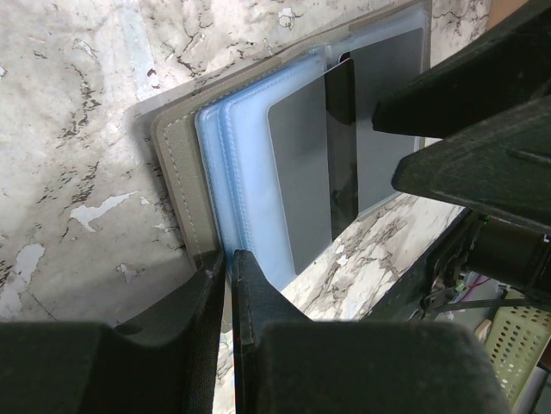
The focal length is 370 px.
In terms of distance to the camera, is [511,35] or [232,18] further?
[511,35]

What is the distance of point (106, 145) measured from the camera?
0.104 m

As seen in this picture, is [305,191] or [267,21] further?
[305,191]

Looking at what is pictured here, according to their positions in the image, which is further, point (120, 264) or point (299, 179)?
point (299, 179)

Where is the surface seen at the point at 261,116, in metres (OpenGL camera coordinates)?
(-0.005, 0.031, -0.129)

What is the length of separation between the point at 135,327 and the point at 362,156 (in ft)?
0.478

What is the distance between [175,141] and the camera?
4.55 inches

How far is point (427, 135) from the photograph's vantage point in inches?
7.03

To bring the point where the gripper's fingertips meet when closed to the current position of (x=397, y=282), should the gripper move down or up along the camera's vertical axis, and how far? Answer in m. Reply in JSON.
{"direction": "down", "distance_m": 0.044}

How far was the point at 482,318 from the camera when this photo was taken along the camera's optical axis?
0.700m

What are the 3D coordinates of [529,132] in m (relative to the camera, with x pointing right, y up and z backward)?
(0.078, 0.023, -0.120)

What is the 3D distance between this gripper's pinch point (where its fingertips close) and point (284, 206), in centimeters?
3.1

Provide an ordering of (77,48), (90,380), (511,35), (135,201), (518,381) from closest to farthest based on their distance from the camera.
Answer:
(90,380) < (77,48) < (135,201) < (511,35) < (518,381)

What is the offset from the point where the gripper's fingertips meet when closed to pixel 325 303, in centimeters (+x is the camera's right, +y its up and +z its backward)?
(5.0, -4.0, -9.0)

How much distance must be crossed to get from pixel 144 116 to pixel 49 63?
0.029 metres

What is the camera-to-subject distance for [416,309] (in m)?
0.385

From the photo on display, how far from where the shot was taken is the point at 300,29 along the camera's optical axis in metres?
0.149

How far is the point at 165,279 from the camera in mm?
136

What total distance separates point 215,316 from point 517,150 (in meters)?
0.109

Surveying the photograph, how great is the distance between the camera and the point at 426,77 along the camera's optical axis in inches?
6.44

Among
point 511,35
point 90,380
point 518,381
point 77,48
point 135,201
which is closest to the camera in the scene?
point 90,380

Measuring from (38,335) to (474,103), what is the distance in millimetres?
184

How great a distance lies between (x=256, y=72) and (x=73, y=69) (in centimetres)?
6.3

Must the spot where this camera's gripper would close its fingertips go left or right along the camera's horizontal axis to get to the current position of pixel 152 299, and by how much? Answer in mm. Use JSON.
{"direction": "left", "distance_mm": 27}

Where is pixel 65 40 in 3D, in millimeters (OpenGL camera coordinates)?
(-52, 41, -89)

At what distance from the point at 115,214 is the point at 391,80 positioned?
14.3cm

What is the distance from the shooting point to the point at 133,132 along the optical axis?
110 mm
